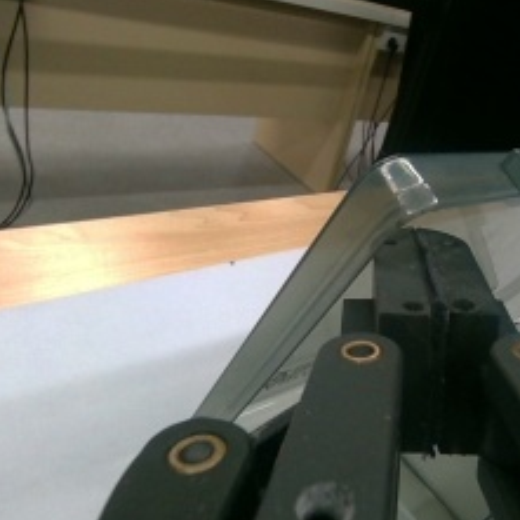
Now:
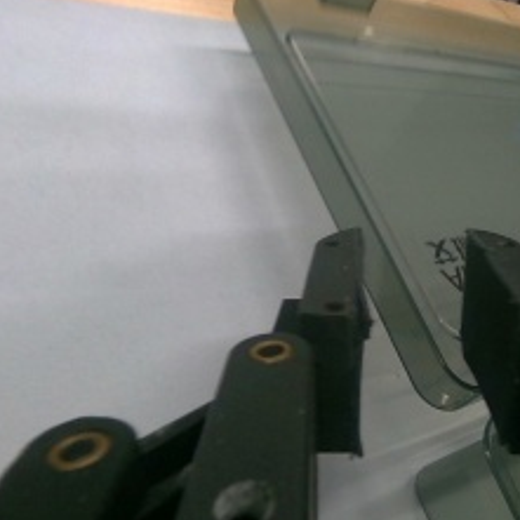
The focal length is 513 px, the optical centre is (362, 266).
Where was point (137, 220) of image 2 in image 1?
[12, 441]
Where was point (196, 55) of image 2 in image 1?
[49, 324]
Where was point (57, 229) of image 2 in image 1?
out of view
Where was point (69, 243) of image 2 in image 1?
out of view
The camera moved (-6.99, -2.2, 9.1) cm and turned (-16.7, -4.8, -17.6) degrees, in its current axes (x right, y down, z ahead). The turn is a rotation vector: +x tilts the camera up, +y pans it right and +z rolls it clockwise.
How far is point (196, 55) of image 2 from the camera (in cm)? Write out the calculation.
Match in image 1: (49, 324)
Lens distortion: small
Without the rotation = (49, 324) rotated by (16.7, 4.8, 17.6) degrees = (115, 85)
Parallax in x = 115 - 196 = -81 px
Pixels from centre = 115 - 362 = -247 px
Depth = (focal length × move right - pixels from centre × move ahead) / parallax = (513 × (-6.99) - (-247) × 9.1) / (-81) = (-3585.87 - (-2247.7)) / (-81) = -1338.17 / (-81) = 16.5 cm
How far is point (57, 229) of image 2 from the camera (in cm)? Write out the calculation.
Match in image 1: out of view, so can't triangulate
Depth by eye ≈ 11.1 cm
